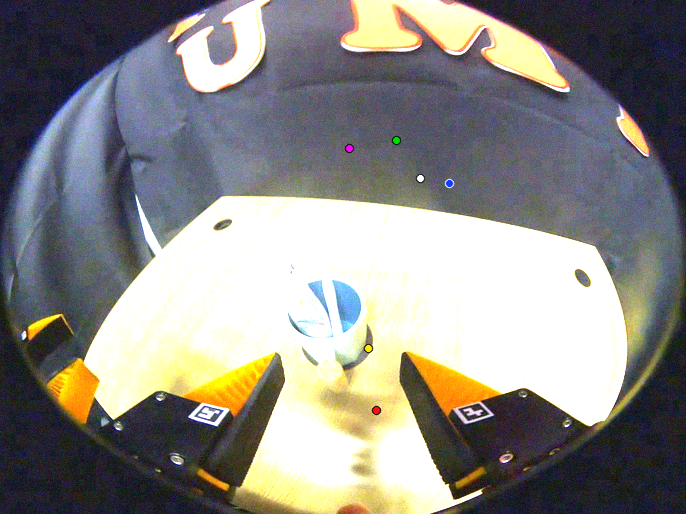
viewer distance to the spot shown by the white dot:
16 inches
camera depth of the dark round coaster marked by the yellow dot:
10 inches
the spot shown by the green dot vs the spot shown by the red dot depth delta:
6 inches
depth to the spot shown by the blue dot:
15 inches
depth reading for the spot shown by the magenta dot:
16 inches
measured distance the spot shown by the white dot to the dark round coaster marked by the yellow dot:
14 inches
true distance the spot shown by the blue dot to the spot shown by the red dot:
17 inches
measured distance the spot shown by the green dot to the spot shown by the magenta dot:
4 inches
